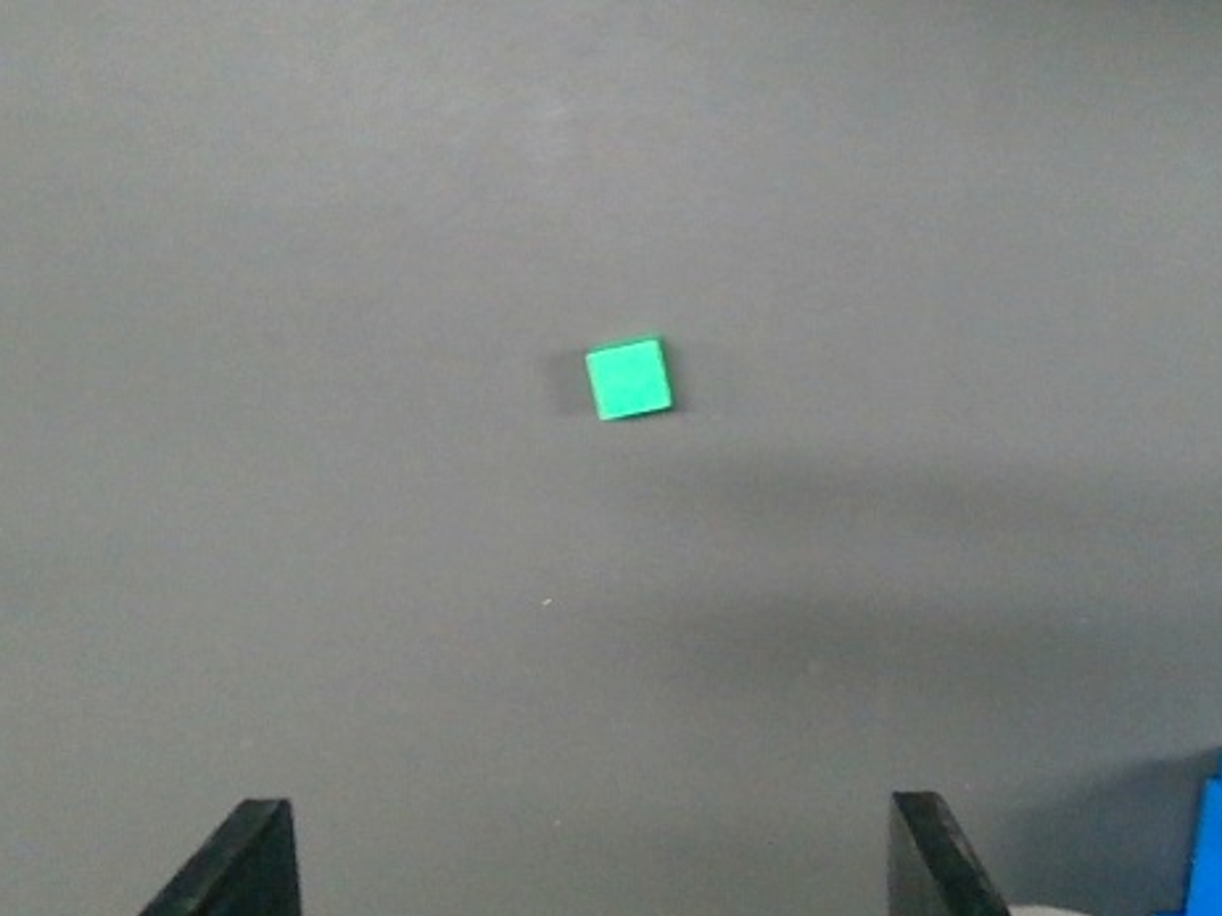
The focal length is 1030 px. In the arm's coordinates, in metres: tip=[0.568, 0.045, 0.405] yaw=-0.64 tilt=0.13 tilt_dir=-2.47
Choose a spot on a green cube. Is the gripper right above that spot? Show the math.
Green cube: pixel (626, 370)
Spot straight below the gripper: (666, 430)
Error right in the image ≈ -0.021 m
Error up in the image ≈ 0.034 m
Image right, in the arm's axes = (cos(yaw), sin(yaw)) = (cos(-0.64), sin(-0.64)) = (0.802, -0.597)
Image up, in the arm's axes = (-sin(yaw), cos(yaw)) = (0.597, 0.802)
Move = error right · image right + error up · image up = -0.021 · (0.802, -0.597) + 0.034 · (0.597, 0.802) = (0.003, 0.040) m
New position = tip + move = (0.568, 0.045) + (0.003, 0.040) = (0.571, 0.085) m
Length of the move = √(0.003² + 0.040²) = 0.040 m
Lined up (within 0.02 m)? 0.040 ≥ 0.02, so no
